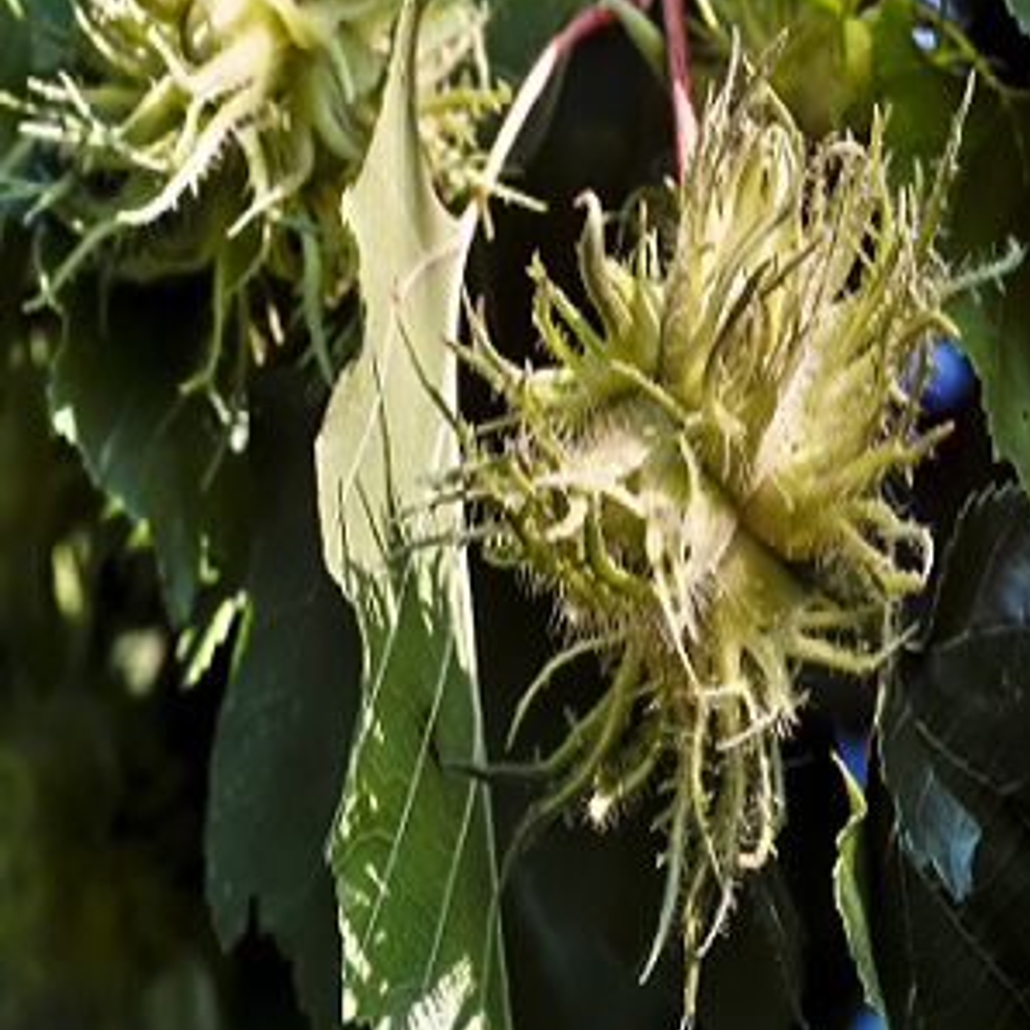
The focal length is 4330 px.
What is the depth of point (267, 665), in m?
0.40
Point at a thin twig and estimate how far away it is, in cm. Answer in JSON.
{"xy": [675, 32], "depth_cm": 36.7}
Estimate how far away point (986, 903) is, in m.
0.34
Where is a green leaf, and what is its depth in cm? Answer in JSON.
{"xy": [413, 658], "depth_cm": 34.3}
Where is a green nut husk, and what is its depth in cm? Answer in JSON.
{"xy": [717, 482], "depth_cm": 32.7}
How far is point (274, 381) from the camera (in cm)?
40.8
